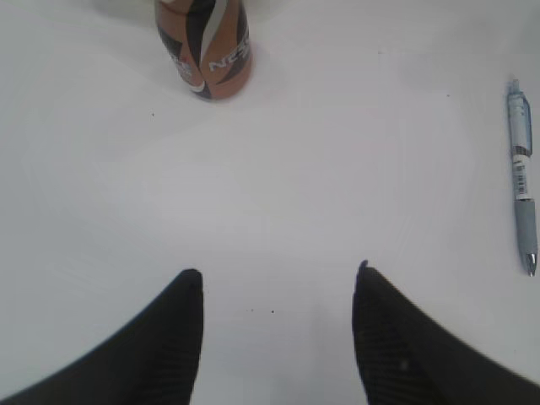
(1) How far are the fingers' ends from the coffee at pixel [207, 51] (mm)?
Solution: 182 mm in a straight line.
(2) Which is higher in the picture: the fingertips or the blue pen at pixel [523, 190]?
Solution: In the picture, the blue pen at pixel [523, 190] appears higher than the fingertips.
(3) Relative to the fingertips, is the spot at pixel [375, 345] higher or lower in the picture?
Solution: The spot at pixel [375, 345] is lower in the picture.
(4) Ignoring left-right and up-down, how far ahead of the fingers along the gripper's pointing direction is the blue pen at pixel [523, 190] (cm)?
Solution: 19.1 cm from the fingertips.
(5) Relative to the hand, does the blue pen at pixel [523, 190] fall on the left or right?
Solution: Confirmed: right.
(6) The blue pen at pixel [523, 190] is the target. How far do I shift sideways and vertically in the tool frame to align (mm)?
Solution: Shift 185 mm right and 40 mm down.
